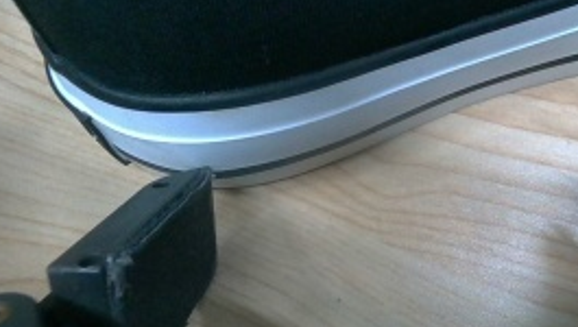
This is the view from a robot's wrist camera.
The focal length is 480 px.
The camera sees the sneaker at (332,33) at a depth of eight centimetres.
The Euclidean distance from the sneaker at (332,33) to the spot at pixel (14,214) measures nine centimetres.
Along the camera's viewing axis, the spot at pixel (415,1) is eight centimetres out.
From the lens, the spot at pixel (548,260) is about ten centimetres away.
